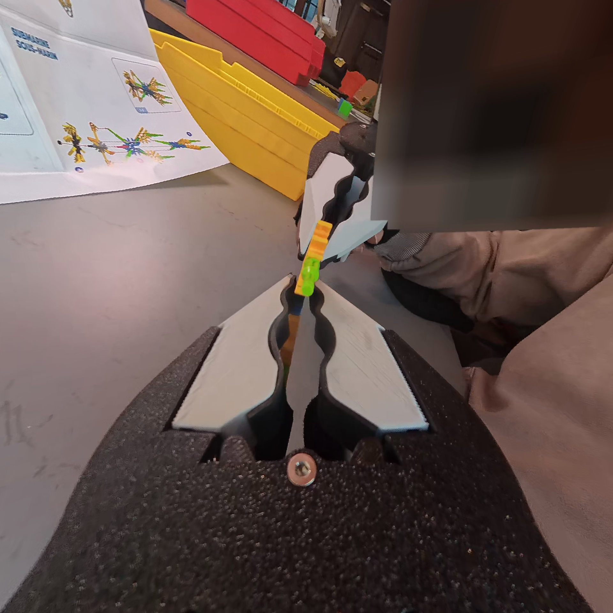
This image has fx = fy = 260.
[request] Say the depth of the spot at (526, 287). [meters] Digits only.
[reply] 0.320
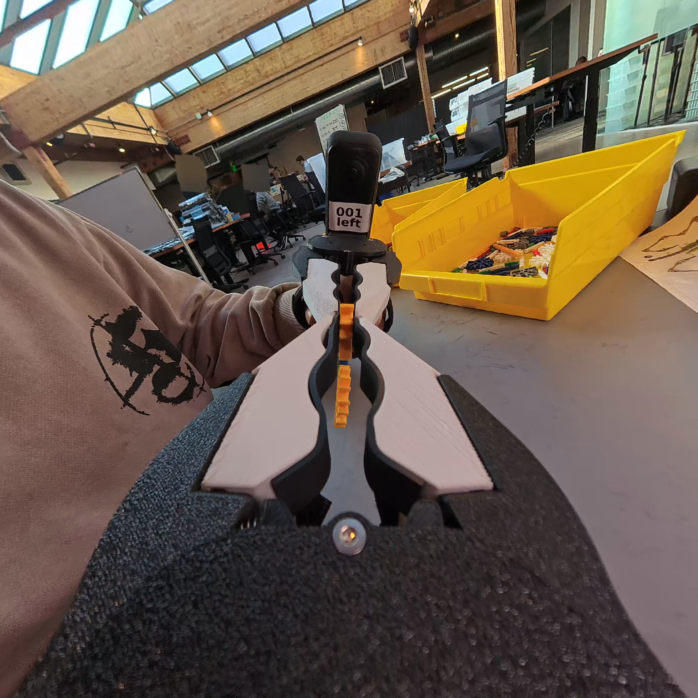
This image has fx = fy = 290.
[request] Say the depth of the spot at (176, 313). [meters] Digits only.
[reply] 0.396
